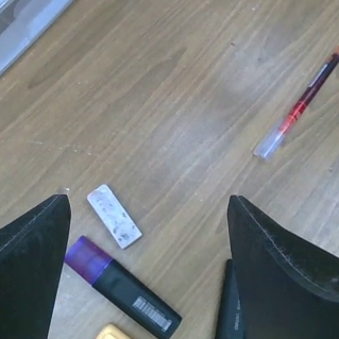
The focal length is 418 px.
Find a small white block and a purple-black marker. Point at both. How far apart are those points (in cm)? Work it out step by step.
Small white block: at (114, 216), depth ≈ 34.5 cm
Purple-black marker: at (125, 287), depth ≈ 32.8 cm
Gap across the image ≈ 5.5 cm
Depth gap = 34.5 − 32.8 = 1.7 cm
Total distance = √(gap across the image² + depth gap²) = √(5.5² + 1.7²) = 5.8 cm
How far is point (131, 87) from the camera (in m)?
0.39
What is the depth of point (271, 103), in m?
0.39
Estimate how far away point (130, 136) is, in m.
0.38
